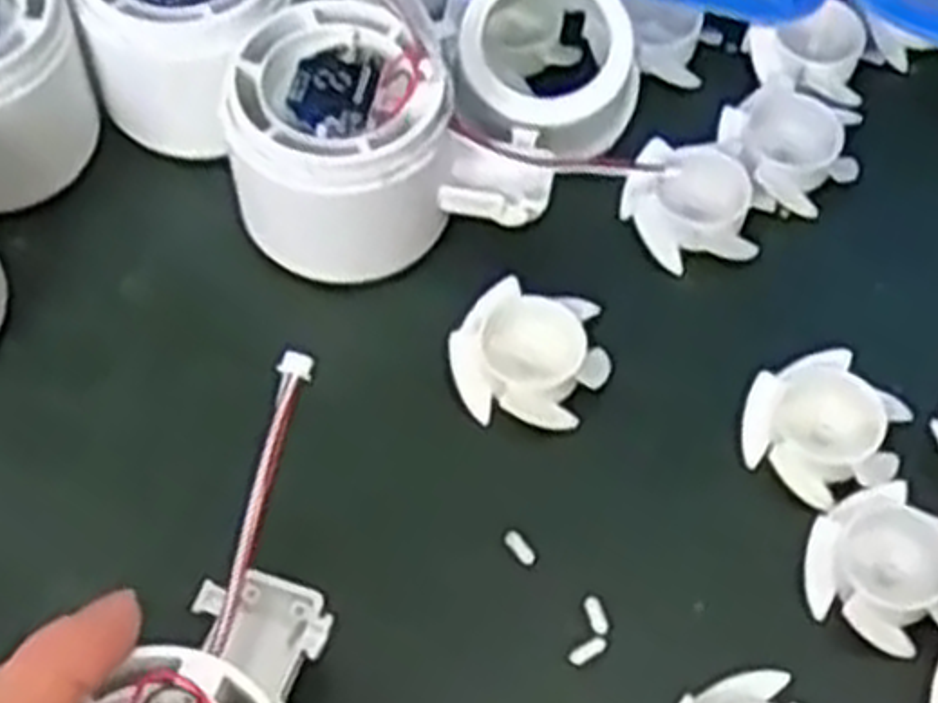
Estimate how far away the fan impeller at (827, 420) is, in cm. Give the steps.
Opposite edges: (741, 420), (911, 420)
Physical size ≈ 4.4 cm
Size in the image = 911 − 741 = 170 px
Focal length ≈ 1420 px
Depth = focal length × physical size / size in the image = 1420 × 4.4 / 170 = 36.8 cm
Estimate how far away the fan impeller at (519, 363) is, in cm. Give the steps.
Opposite edges: (448, 362), (611, 362)
Physical size ≈ 4.3 cm
Size in the image = 611 − 448 = 163 px
Depth = focal length × physical size / size in the image = 1420 × 4.3 / 163 = 37.5 cm
